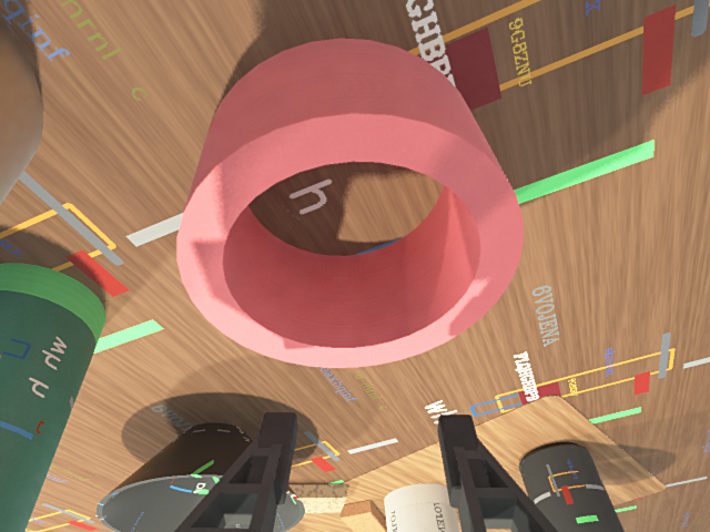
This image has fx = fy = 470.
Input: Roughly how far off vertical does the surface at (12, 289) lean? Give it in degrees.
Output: ~1°
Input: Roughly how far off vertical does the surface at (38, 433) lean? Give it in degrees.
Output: ~0°
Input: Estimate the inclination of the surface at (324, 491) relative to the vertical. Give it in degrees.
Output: ~1°
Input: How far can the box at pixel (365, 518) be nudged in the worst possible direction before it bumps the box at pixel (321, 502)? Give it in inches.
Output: ~0.6 inches
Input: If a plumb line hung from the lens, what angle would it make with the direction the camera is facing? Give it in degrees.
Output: ~44°
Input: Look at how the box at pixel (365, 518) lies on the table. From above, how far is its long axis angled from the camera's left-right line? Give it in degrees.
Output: ~74°
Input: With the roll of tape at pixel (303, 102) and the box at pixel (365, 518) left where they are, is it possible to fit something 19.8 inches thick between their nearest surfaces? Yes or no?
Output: no
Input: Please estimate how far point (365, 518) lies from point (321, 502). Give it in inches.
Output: ~2.2 inches
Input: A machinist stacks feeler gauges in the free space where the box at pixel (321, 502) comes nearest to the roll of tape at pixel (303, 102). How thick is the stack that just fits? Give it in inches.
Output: ~9.0 inches
